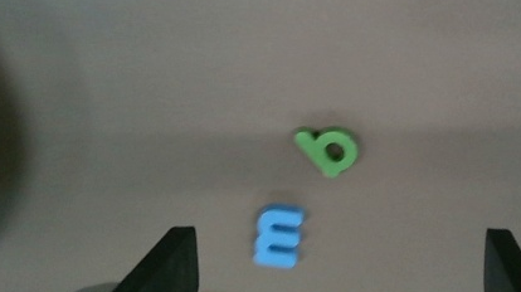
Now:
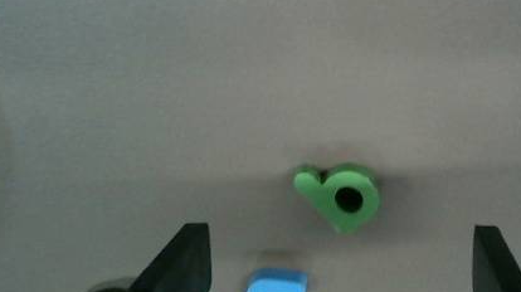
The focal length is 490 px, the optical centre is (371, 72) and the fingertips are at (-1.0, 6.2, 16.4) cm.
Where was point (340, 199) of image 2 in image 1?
[328, 151]
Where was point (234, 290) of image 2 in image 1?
[248, 219]
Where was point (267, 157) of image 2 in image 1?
[274, 119]
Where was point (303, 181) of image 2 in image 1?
[302, 138]
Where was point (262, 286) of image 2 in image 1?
[270, 215]
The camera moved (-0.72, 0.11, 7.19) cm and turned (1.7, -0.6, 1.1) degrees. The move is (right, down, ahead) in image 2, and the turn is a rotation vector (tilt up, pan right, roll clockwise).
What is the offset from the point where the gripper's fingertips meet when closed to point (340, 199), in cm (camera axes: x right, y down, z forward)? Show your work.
In image 1: (328, 151)
Lens distortion: small
Without the rotation = (328, 151) rotated by (-1.7, 0.6, -1.1) degrees = (335, 167)
Parallax in y = 167 - 199 = -32 px
Pixels from centre = 167 - 72 = 95 px
Depth = (focal length * move down - pixels from centre * move ahead) / parallax = (490 * 0.11 - 95 * 7.19) / (-32) = (53.9 - 683.05) / (-32) = -629.15 / (-32) = 19.7 cm
Right of the camera = (x - centre x) * depth / focal length = (340 - 371) * 19.7 / 490 = -1.2 cm
Down from the camera = (y - centre y) * depth / focal length = (199 - 72) * 19.7 / 490 = 5.1 cm
From the fingertips = (right, down, depth) - fingertips = (-1.2, 5.1, 19.7) - (-1.0, 6.2, 16.4) = (-0.2, -1.1, 3.3) cm
Would closing now pinch that exact spot? no
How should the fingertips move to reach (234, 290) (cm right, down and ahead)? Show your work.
In image 1: (248, 219)
Lens distortion: small
Without the rotation = (248, 219) rotated by (-1.7, 0.6, -1.1) degrees = (255, 237)
Parallax in y = 237 - 290 = -53 px
Pixels from centre = 237 - 72 = 165 px
Depth = (focal length * move down - pixels from centre * move ahead) / parallax = (490 * 0.11 - 165 * 7.19) / (-53) = (53.9 - 1186.35) / (-53) = -1132.45 / (-53) = 21.4 cm
Right of the camera ~ -6.1 cm
Down from the camera ~ 9.7 cm
From the fingertips = (right, down, depth) - fingertips = (-6.1, 9.7, 21.4) - (-1.0, 6.2, 16.4) = (-5.1, 3.5, 5.0) cm
Would closing now pinch that exact spot? no
